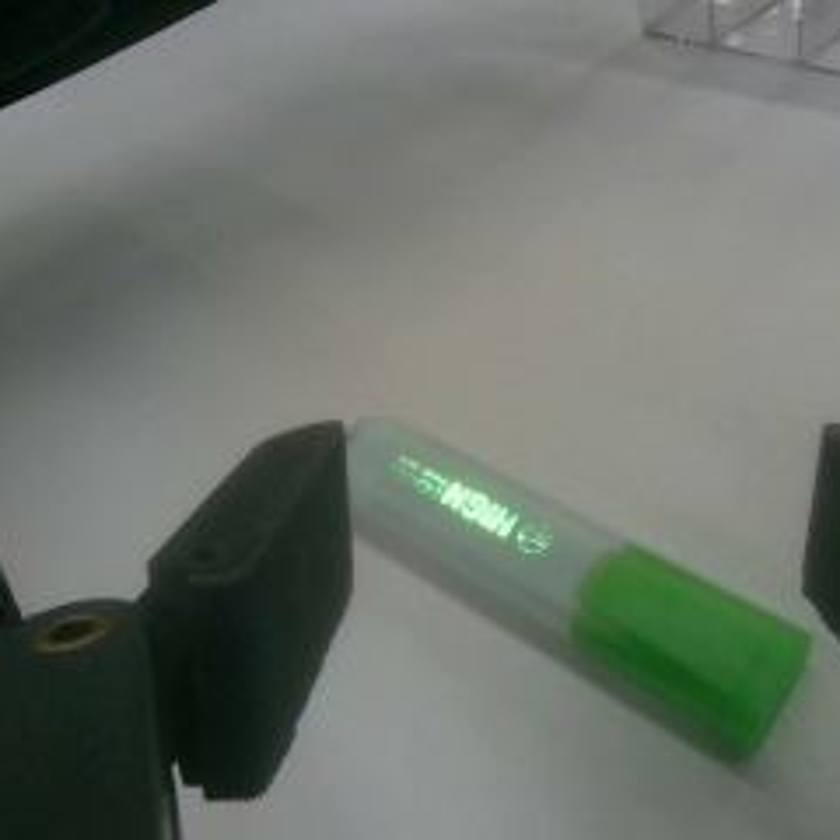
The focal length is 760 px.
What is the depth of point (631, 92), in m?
0.308
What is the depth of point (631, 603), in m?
0.146
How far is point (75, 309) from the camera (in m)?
0.294
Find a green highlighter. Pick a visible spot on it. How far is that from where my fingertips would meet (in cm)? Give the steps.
Where the fingertips would meet: pixel (570, 464), depth ~ 11.2 cm
Green highlighter: pixel (705, 649), depth ~ 13.7 cm
Forward = object depth - fingertip depth = 13.7 - 11.2 = 2.5 cm
Right of the fingertips ~ 2.6 cm
Down from the fingertips ~ 3.5 cm
Straight-line distance = sqrt(forward**2 + right**2 + down**2) = sqrt(2.5**2 + 2.6**2 + 3.5**2) = 5.0 cm
